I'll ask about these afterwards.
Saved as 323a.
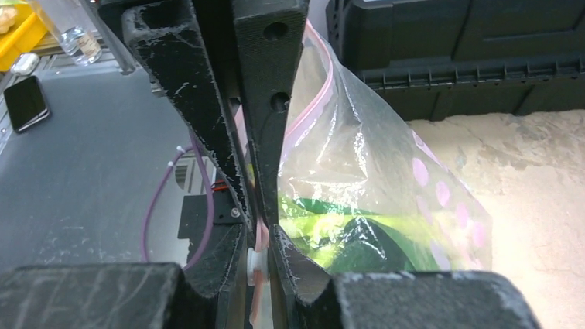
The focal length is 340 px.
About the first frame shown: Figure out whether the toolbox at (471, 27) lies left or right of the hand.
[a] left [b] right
[b] right
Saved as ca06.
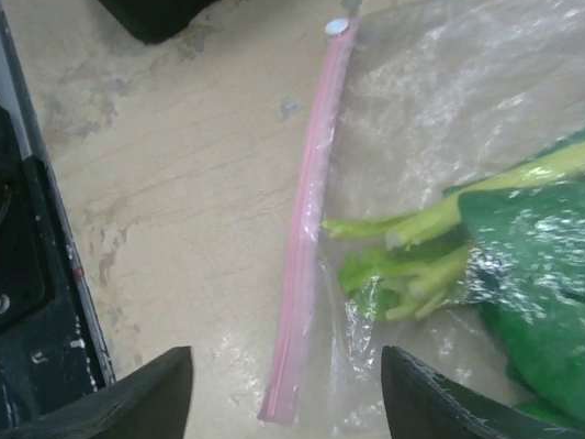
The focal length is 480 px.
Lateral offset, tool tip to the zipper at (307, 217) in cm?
Right: 1.2 cm
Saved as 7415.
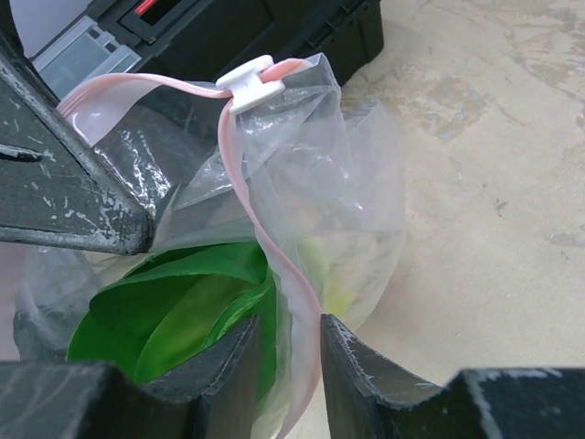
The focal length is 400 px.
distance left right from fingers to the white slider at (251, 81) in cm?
Left: 1.0 cm
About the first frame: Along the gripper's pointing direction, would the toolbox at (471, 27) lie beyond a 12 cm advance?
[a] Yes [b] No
[a] Yes
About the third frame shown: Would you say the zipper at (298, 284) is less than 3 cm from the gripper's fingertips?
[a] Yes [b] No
[a] Yes
